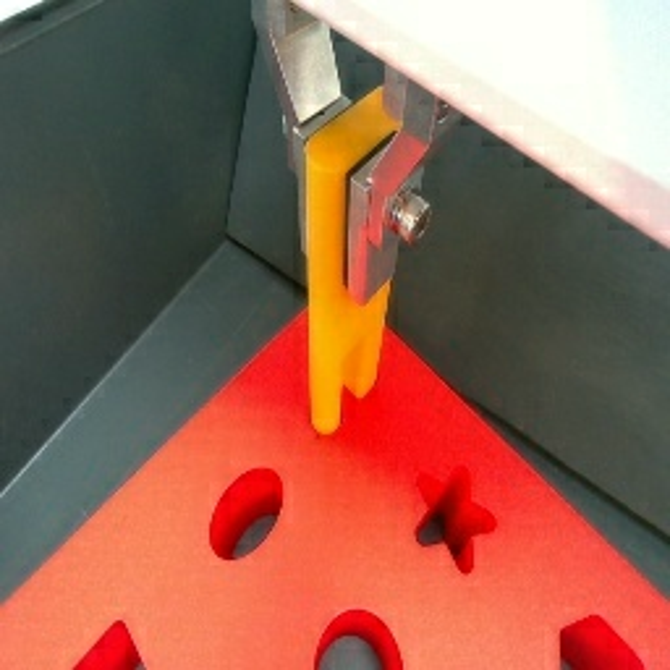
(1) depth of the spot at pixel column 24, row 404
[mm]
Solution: 237 millimetres.
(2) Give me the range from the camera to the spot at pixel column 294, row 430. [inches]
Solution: It's roughly 8.0 inches from the lens.
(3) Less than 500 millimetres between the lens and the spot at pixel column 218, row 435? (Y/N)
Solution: Y
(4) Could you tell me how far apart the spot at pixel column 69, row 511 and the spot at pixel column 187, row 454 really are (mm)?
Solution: About 93 millimetres apart.
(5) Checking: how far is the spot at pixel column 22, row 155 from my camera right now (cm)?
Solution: Approximately 21.1 centimetres.
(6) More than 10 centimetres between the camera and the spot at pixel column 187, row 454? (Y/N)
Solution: Y
